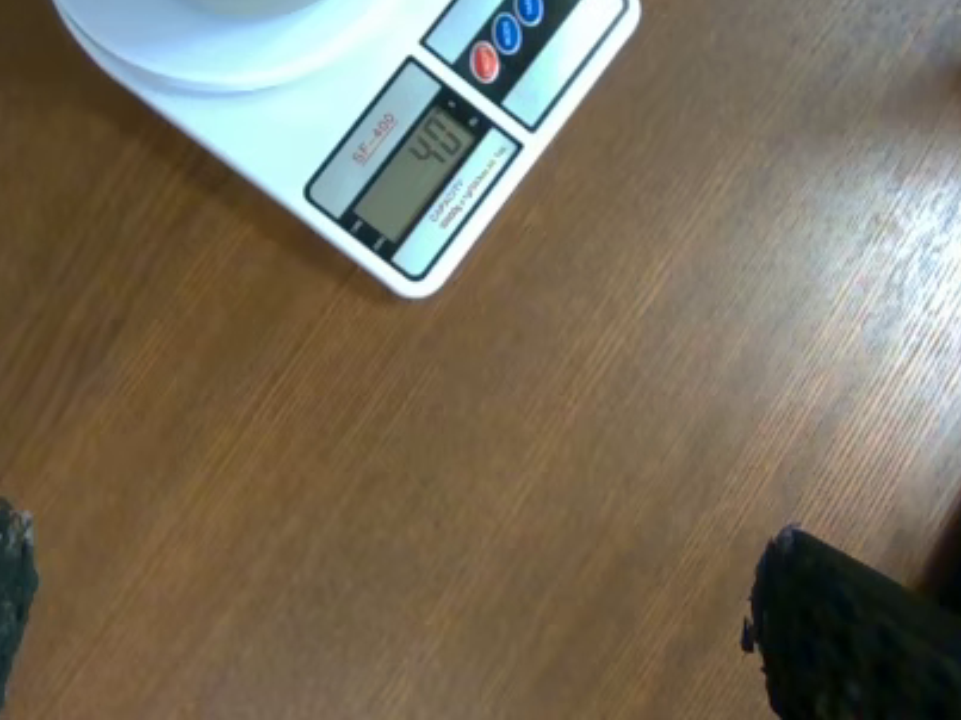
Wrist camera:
Straight-line range from the fingertips to the display: 21.5 cm.
In the pointing direction, the distance still to close between the jaws and the scale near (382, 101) is 22.4 cm.
The end-effector-frame vertical offset from the gripper line to the scale comes out to 0.9 cm up.
